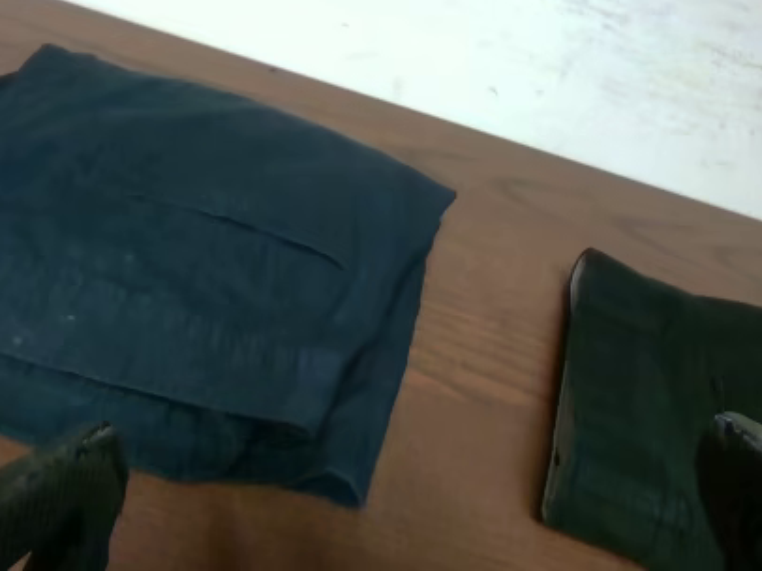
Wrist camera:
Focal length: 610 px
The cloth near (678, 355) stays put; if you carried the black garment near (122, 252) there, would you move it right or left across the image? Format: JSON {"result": "right"}
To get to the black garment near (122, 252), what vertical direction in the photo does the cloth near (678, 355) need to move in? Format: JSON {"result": "up"}
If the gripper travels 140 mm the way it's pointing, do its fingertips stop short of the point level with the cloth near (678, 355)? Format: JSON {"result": true}
